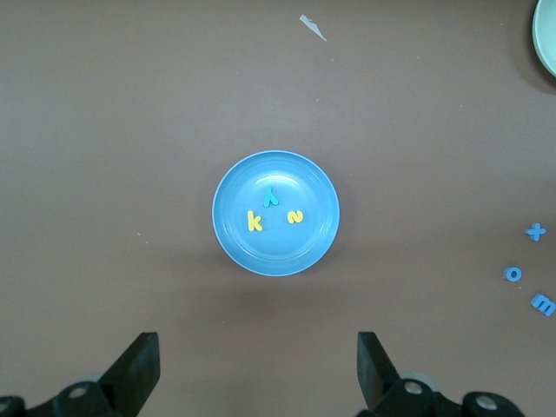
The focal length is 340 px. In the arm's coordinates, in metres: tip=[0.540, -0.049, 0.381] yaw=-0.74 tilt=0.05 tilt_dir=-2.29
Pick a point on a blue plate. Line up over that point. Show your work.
Blue plate: pixel (274, 204)
Where the gripper would land: (274, 218)
Error right in the picture ≈ 0.002 m
Error up in the picture ≈ 0.023 m
Picture right, in the arm's axes = (cos(yaw), sin(yaw)) = (cos(-0.74), sin(-0.74)) = (0.738, -0.674)
Picture up, in the arm's axes = (-sin(yaw), cos(yaw)) = (0.674, 0.738)
Move = error right × picture right + error up × picture up = 0.002 × (0.738, -0.674) + 0.023 × (0.674, 0.738) = (0.017, 0.016) m
Target = tip + move = (0.540, -0.049) + (0.017, 0.016) = (0.557, -0.033) m
Distance to move = √(0.017² + 0.016²) = 0.023 m
Lined up before the move (within 0.02 m)? 0.023 ≥ 0.02, so no
